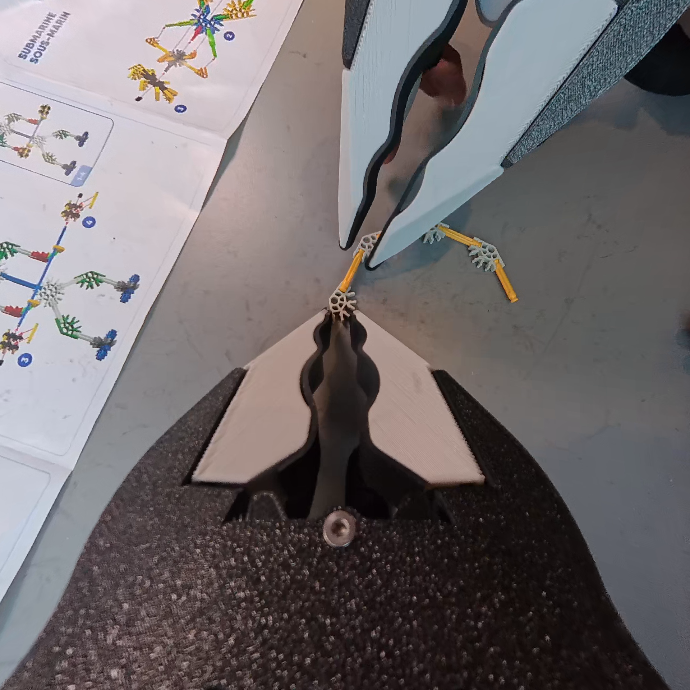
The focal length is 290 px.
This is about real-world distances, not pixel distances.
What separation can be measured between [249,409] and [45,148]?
0.687 ft

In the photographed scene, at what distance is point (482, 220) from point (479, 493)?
15.8cm

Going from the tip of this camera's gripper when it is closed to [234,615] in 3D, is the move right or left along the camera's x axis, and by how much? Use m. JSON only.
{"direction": "left", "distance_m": 0.016}

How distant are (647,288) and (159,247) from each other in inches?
10.83

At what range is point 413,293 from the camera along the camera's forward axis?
160 mm

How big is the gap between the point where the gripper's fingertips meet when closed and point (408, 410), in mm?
80

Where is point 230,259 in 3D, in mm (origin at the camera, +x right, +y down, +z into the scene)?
(-62, -47, 158)

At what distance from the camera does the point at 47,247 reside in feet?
0.51

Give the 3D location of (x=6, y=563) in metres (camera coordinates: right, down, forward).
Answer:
(-0.149, 0.096, 0.128)

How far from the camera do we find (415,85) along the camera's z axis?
0.423ft

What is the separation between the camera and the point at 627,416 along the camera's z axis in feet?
0.50

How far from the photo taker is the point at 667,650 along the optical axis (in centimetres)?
13.4

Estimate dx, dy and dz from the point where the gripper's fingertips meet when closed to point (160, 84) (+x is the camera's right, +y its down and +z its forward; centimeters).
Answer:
(-11.1, -14.2, 2.1)

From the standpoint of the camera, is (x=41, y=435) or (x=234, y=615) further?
(x=41, y=435)

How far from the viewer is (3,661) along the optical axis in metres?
0.12

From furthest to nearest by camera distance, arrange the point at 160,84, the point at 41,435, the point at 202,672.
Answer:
the point at 160,84
the point at 41,435
the point at 202,672

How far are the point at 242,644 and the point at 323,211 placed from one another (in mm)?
172

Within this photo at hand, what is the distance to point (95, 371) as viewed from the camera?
144mm

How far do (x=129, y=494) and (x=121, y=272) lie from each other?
0.14 meters

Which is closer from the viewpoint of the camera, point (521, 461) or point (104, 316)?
point (521, 461)

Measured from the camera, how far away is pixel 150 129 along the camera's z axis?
168mm

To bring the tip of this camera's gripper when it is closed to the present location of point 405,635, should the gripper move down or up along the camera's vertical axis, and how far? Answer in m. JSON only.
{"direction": "down", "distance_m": 0.055}

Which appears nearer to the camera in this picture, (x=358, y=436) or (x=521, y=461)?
(x=521, y=461)

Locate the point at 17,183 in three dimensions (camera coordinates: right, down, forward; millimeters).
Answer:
(-180, -89, 159)

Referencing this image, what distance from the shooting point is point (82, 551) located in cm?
12.8

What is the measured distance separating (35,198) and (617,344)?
0.33 metres

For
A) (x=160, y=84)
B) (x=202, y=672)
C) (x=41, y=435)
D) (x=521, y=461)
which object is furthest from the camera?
(x=160, y=84)
